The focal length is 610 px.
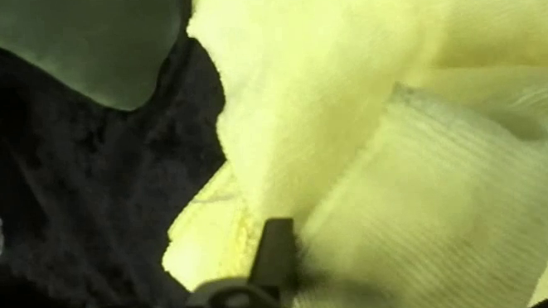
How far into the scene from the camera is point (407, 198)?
0.450 ft

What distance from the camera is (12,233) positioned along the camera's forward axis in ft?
0.933

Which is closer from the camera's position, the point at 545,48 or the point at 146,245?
the point at 545,48

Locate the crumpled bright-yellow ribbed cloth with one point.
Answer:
[429,103]

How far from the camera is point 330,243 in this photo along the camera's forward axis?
0.479 feet

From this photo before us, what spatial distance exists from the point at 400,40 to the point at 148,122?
0.393ft

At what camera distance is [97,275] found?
0.908 feet

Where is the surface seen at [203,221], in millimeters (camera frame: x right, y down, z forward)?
(-26, 25, 232)

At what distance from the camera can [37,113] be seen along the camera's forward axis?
26.0 centimetres

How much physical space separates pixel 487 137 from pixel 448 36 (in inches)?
1.50

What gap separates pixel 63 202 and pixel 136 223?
33 mm

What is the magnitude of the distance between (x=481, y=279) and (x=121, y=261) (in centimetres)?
17.8

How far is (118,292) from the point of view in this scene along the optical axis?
27.6 centimetres

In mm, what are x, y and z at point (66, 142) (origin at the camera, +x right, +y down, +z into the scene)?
(-84, -5, 260)

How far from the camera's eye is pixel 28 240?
0.283 m

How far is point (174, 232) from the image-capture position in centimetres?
24.6

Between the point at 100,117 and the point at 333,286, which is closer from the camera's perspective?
the point at 333,286
